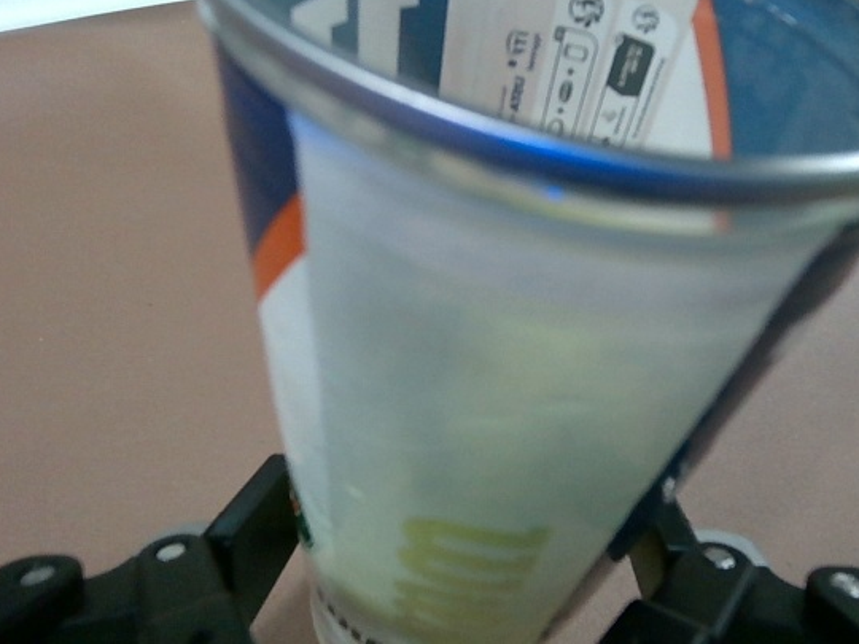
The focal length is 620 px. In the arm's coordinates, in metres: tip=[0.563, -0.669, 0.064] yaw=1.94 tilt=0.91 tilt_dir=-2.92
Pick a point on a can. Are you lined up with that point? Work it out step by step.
Can: pixel (514, 280)
Going straight down, the gripper lands at: (440, 586)
Gap right in the picture: about -0.007 m (as if seen from straight overhead; perspective puts the point's pixel right of the landing spot)
Gap up in the picture: about -0.025 m (as if seen from straight overhead; perspective puts the point's pixel above the landing spot)
Picture right, in the arm's axes = (cos(yaw), sin(yaw)) = (cos(1.94), sin(1.94)) = (-0.361, 0.933)
Picture up, in the arm's axes = (-sin(yaw), cos(yaw)) = (-0.933, -0.361)
Move = gap right * picture right + gap up * picture up = -0.007 * (-0.361, 0.933) + (-0.025) * (-0.933, -0.361) = (0.026, 0.002) m
Target = tip + move = (0.563, -0.669) + (0.026, 0.002) = (0.589, -0.667) m
Length of the move = sqrt(0.026^2 + 0.002^2) = 0.026 m
Lined up (within 0.02 m)? 0.026 >= 0.02, so no
